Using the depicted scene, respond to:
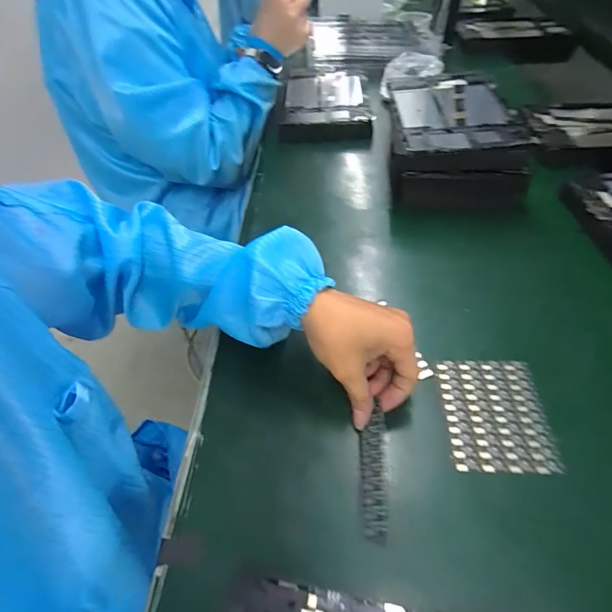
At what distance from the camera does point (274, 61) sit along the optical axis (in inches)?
26.33

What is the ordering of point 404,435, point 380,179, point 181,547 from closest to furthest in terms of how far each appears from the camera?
point 181,547
point 404,435
point 380,179

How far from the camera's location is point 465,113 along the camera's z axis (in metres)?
0.517

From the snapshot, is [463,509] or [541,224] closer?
[463,509]

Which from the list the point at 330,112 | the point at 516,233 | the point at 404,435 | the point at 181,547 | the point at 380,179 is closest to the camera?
the point at 181,547

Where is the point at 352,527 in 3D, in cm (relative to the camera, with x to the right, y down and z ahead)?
(3.4, 15.8, 28.4)

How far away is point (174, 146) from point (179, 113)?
45 millimetres

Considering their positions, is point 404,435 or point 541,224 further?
point 541,224

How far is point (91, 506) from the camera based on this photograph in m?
0.289

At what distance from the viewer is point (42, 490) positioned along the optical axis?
0.248 m

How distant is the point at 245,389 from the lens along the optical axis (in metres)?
0.381

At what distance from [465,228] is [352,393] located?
28.1cm

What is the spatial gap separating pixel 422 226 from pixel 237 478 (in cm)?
36.2

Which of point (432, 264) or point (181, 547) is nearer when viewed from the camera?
point (181, 547)

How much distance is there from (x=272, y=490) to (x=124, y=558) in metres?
0.134

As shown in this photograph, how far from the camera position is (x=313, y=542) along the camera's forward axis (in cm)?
27.9

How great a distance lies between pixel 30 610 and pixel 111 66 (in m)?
0.571

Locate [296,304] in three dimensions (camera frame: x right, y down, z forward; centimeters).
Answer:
(-0.8, -0.1, 30.7)

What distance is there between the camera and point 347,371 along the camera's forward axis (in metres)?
0.312

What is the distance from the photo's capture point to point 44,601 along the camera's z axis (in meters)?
0.241

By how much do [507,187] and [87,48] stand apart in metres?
0.539

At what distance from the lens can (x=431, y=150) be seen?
1.509 feet

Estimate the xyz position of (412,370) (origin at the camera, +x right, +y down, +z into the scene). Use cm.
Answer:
(8.2, 5.0, 30.7)
